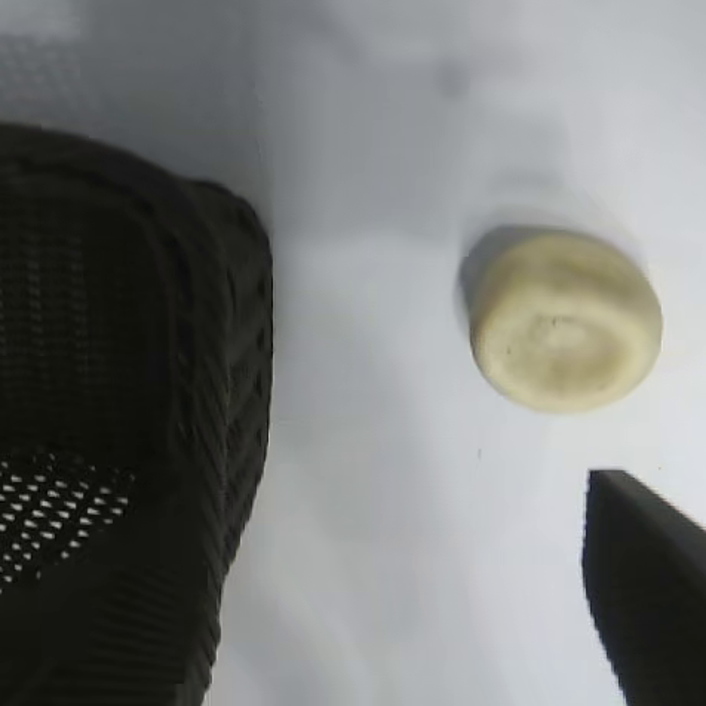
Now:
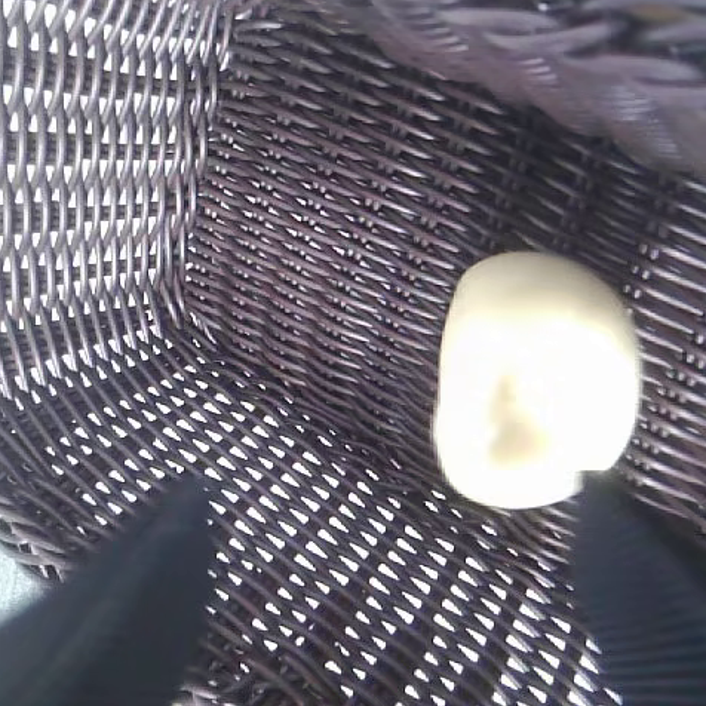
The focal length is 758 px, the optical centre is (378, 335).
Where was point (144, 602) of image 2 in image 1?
on the gripper
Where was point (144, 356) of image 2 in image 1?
out of view
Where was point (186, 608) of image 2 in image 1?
on the gripper
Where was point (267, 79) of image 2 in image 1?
out of view
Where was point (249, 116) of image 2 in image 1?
out of view
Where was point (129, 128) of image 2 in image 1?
out of view
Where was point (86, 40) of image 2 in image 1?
out of view
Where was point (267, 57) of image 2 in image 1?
out of view
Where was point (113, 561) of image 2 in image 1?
on the gripper
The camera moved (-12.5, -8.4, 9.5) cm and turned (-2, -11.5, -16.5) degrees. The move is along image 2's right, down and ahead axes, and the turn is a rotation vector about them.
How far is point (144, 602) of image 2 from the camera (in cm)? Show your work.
Match in image 1: it moves with the camera, so can't triangulate
Depth by eye ≈ 9.0 cm
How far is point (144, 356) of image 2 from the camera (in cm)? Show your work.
Match in image 1: out of view, so can't triangulate
Depth by eye ≈ 26.9 cm
